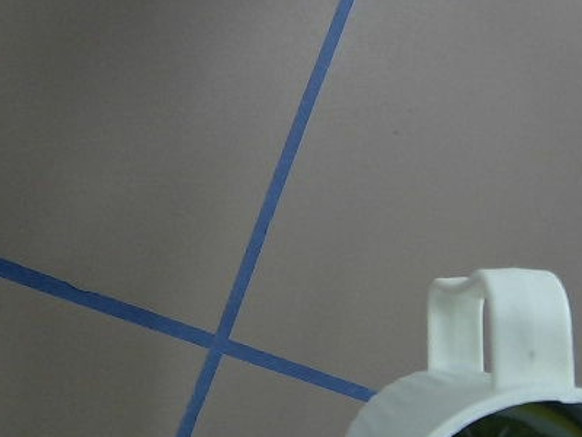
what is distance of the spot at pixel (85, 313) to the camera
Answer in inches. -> Somewhere near 16.1in.
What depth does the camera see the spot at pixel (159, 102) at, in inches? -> It's about 16.8in away.
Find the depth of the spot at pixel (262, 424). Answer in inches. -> 17.9in from the camera.
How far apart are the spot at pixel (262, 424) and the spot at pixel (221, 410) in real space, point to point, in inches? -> About 1.2in.
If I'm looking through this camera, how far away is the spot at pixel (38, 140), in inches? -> The spot at pixel (38, 140) sits about 15.6in away.
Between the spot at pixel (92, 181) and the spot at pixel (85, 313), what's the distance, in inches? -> About 3.1in apart.
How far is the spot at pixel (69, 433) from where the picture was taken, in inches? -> Roughly 16.0in.
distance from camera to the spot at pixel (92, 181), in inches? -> I'd say 16.1in.
